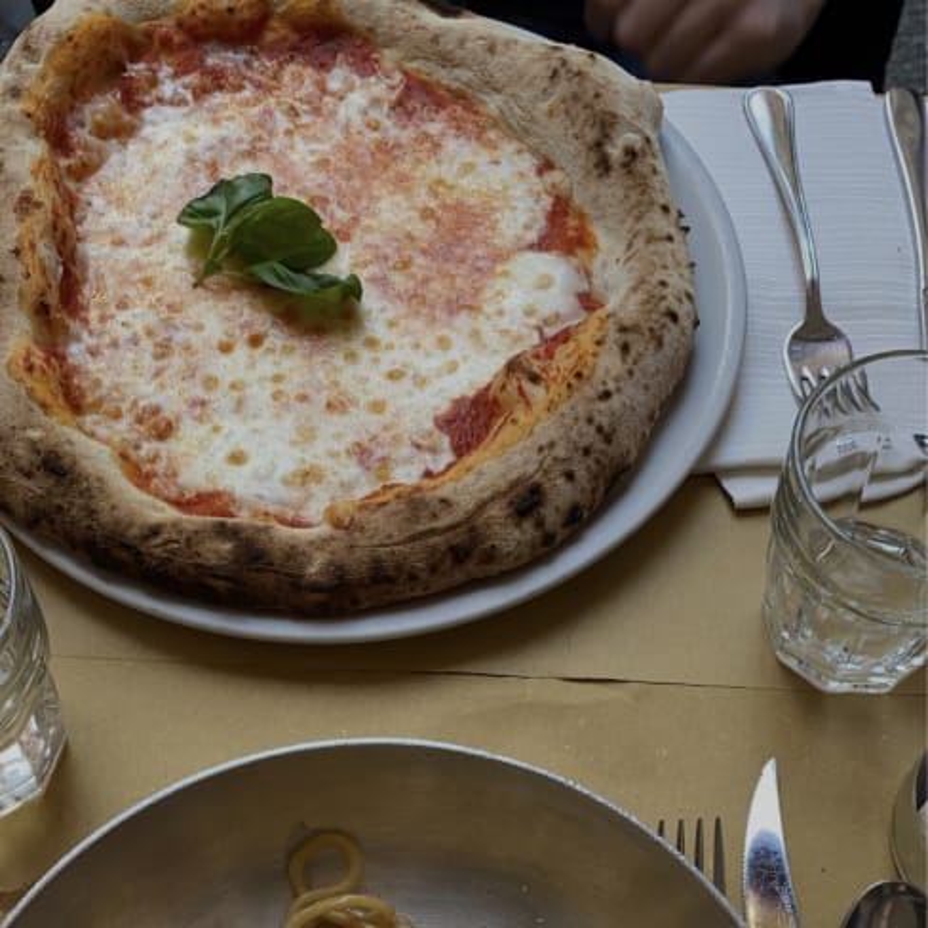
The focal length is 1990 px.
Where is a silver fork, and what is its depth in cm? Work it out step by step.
Location: (782, 164)
Opposite edges: (767, 88), (820, 381)
Apparent size = √((820 - 767)² + (381 - 88)²) = 298 px
Real size ≈ 14.0 cm
Depth = focal length × real size / apparent size = 1990 × 14.0 / 298 = 93.5 cm
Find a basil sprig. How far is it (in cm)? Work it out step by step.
Location: (267, 240)
Opposite edges: (196, 198), (360, 295)
Apparent size = √((360 - 196)² + (295 - 198)²) = 191 px
Real size ≈ 8.5 cm
Depth = focal length × real size / apparent size = 1990 × 8.5 / 191 = 88.6 cm
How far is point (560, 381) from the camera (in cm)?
84.3
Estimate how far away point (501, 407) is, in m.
0.857
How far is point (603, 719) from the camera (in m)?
0.774
